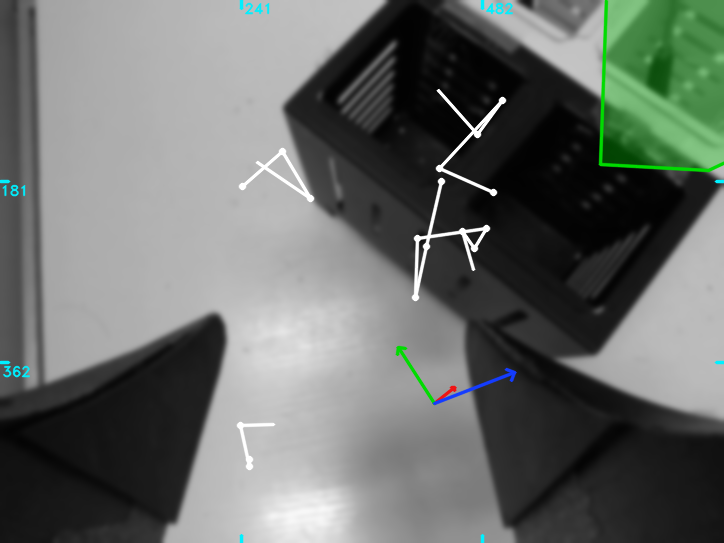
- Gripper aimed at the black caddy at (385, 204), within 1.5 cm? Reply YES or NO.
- NO
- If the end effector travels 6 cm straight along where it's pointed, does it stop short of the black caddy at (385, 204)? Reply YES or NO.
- YES
